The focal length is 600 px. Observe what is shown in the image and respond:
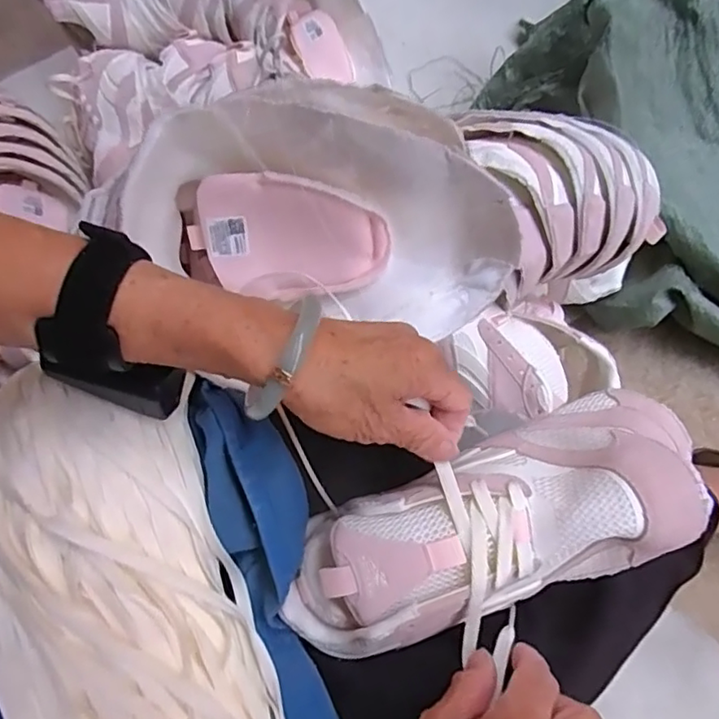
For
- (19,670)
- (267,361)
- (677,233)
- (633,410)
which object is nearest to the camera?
(267,361)

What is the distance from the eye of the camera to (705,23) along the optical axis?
631 millimetres

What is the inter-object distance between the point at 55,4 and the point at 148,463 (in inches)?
26.93

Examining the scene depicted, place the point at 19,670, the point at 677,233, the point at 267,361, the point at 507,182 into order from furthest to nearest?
1. the point at 677,233
2. the point at 507,182
3. the point at 19,670
4. the point at 267,361

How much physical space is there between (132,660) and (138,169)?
260mm

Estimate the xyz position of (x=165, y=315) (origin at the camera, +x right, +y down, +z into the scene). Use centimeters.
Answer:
(-8.5, -1.9, 26.2)

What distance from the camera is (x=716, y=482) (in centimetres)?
59.7

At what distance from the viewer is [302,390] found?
269mm

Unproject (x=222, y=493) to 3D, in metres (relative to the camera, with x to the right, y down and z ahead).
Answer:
(-0.078, 0.076, 0.339)

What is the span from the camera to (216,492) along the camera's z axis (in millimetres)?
338

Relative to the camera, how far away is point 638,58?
64.3cm

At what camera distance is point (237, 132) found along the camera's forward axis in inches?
13.40

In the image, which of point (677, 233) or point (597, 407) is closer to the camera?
point (597, 407)

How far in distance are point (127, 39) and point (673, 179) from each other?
27.08 inches

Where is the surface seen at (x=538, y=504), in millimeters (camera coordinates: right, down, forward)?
(96, 78, 319)

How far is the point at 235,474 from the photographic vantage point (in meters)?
0.334

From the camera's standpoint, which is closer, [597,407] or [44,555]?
[44,555]

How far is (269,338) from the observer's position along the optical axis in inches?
10.32

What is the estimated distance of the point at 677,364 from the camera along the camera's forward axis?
0.737 m

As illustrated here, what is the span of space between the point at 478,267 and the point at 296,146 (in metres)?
0.127

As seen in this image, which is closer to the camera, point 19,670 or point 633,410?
point 19,670

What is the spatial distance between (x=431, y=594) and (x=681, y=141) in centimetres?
59.2

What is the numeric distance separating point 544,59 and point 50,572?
77.7 centimetres
